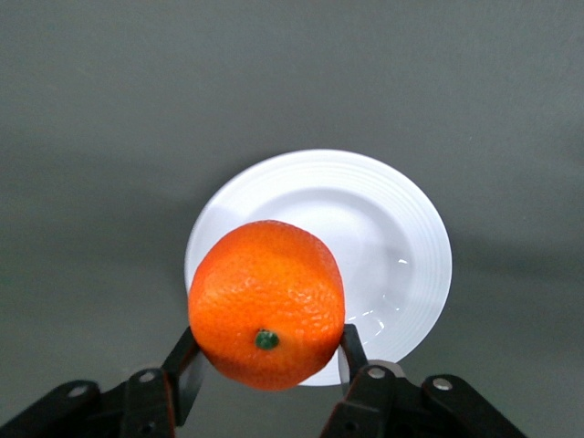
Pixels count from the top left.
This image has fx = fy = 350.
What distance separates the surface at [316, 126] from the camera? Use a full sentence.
The estimated depth of the surface at [316, 126] from the camera is 29.0 centimeters.
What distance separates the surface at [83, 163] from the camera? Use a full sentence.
The estimated depth of the surface at [83, 163] from the camera is 29.9 centimeters.
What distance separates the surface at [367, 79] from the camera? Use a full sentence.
The estimated depth of the surface at [367, 79] from the camera is 27.8 centimeters.
